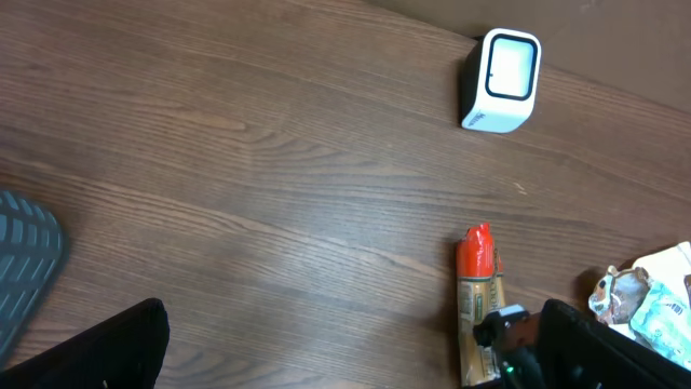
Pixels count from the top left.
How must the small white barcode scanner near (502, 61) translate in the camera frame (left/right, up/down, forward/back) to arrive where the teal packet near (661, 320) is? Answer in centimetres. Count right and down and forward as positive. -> [22, 35, 0]
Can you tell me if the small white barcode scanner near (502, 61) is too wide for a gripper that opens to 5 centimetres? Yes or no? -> yes
